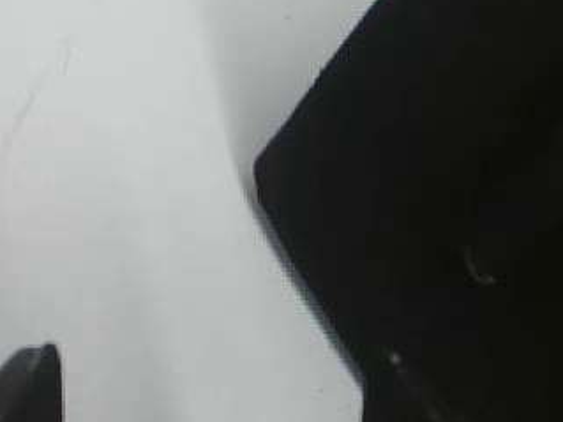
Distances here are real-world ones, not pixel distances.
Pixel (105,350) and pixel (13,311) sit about 0.033 m from each other.
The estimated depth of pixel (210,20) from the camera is 0.351 m.
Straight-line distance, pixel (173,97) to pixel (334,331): 0.109 m.
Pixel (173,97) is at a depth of 0.329 m.
